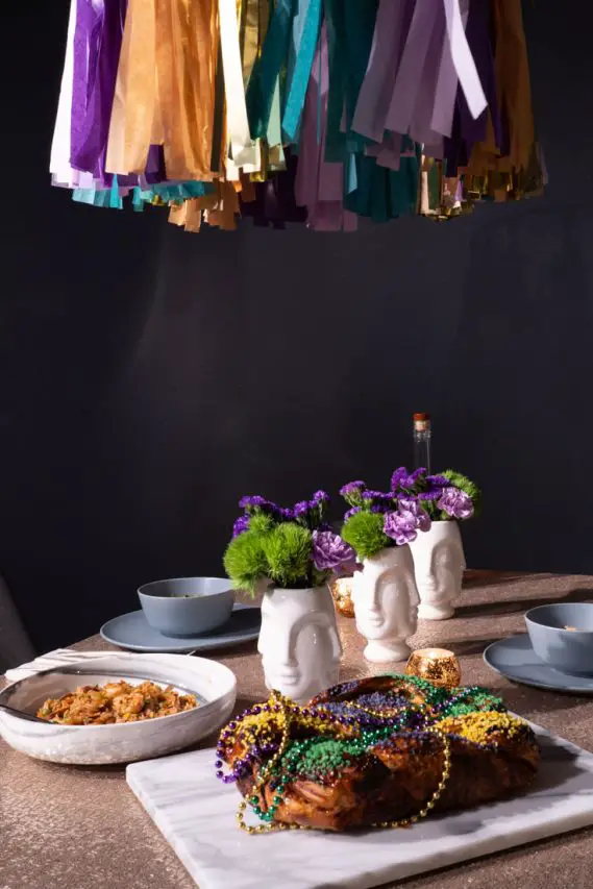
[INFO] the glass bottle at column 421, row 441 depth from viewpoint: 2.851 metres
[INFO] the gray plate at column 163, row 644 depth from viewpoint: 2.369 metres
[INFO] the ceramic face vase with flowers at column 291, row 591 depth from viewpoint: 2.027 metres
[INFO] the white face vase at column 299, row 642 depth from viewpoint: 2.026 metres
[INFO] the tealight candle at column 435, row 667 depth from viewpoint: 2.096 metres
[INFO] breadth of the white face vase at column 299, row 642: 0.107 metres
